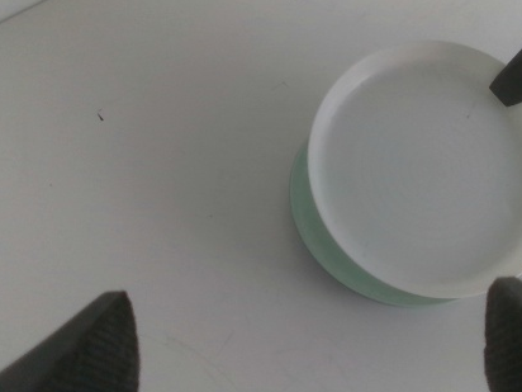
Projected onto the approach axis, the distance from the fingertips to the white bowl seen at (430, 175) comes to 28.9 centimeters.
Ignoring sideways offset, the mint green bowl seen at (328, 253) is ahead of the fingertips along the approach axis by 27.6 centimeters.
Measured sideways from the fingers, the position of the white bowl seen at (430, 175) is 9.3 centimeters right.
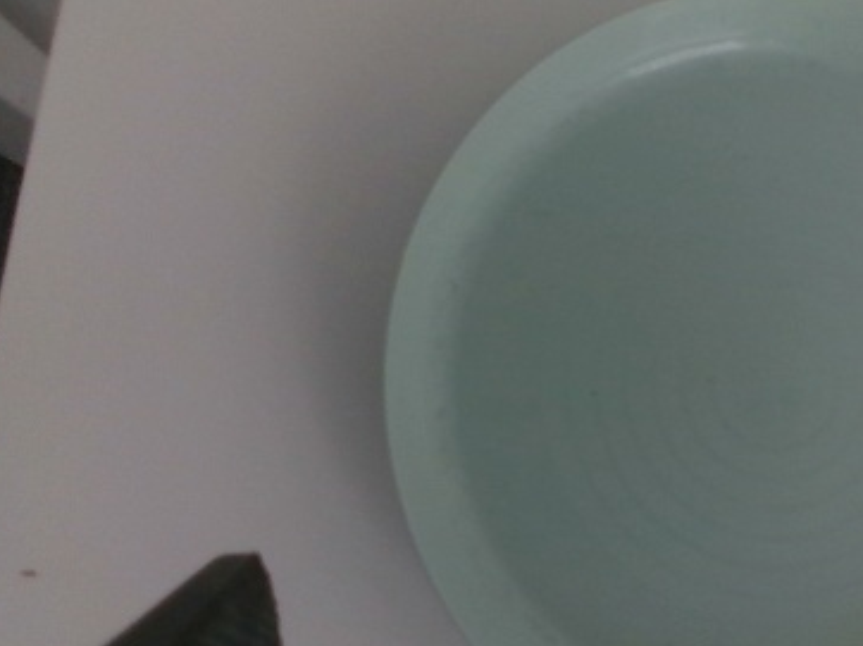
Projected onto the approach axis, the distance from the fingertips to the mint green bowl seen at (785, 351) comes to 15.3 centimeters.
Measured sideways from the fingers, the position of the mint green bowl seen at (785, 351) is 4.8 centimeters right.
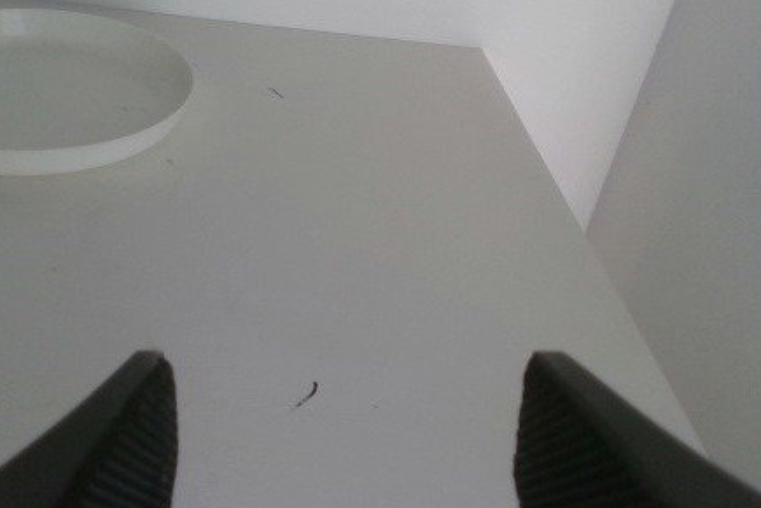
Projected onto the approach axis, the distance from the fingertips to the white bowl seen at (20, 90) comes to 37.5 centimeters.
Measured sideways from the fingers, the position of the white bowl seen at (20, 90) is 18.6 centimeters left.
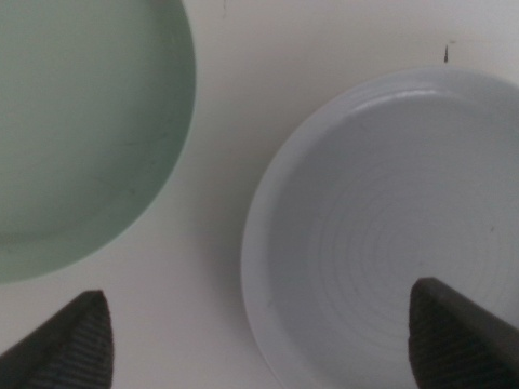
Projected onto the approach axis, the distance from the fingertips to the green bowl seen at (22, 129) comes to 12.4 centimeters.
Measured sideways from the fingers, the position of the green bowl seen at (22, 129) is 10.9 centimeters left.
